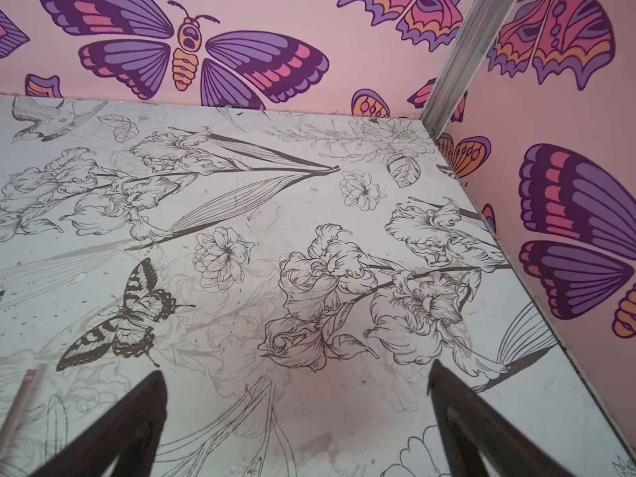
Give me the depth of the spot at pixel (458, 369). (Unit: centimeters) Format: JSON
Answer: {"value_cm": 22.6}
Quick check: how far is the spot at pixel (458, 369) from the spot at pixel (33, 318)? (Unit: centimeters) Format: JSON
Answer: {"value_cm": 32.9}
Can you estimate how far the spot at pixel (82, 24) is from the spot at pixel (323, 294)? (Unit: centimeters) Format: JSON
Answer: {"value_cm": 43.4}
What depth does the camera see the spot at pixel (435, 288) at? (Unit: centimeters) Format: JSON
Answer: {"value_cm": 26.6}
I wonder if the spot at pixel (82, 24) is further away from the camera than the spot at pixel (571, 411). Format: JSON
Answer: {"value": true}
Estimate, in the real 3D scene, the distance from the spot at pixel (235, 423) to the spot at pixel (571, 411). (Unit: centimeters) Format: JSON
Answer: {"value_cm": 25.2}
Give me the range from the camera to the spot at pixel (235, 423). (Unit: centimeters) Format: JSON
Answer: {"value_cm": 17.6}
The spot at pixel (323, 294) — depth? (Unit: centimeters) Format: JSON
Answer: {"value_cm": 24.1}
